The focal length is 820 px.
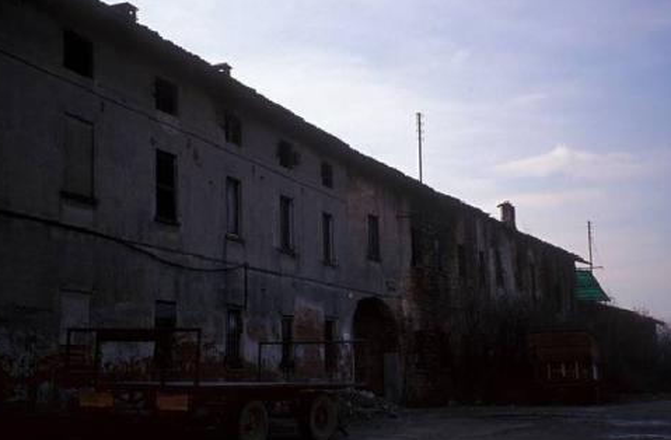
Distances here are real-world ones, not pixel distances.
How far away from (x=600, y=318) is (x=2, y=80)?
102 ft

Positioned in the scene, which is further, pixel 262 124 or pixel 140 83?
pixel 262 124

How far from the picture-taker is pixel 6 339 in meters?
12.6

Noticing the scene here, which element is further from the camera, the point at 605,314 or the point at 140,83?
the point at 605,314

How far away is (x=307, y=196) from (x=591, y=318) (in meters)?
21.7

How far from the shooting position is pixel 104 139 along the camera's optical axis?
15.2m

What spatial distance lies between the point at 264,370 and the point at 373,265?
7525 millimetres

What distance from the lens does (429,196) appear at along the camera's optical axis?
30003 mm

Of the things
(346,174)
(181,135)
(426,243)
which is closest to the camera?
(181,135)

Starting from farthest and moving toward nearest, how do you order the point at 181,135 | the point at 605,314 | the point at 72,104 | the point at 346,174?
the point at 605,314
the point at 346,174
the point at 181,135
the point at 72,104

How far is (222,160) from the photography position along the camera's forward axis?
1874cm

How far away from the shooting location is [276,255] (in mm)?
20629

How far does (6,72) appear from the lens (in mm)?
13160

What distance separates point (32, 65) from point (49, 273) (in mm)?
3495

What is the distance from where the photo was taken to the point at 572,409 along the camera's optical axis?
2245cm

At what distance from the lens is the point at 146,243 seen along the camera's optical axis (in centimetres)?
1600

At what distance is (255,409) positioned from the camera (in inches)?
493

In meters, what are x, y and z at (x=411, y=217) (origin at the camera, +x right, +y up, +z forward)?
(2.64, 0.07, 28.70)

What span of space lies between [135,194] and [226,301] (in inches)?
144

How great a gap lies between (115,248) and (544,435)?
8.42m

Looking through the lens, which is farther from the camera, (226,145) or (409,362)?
(409,362)

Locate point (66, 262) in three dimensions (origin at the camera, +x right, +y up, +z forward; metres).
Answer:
(-4.57, -0.73, 13.94)

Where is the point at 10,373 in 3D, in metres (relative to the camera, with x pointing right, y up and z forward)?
(-5.02, -2.37, 12.64)
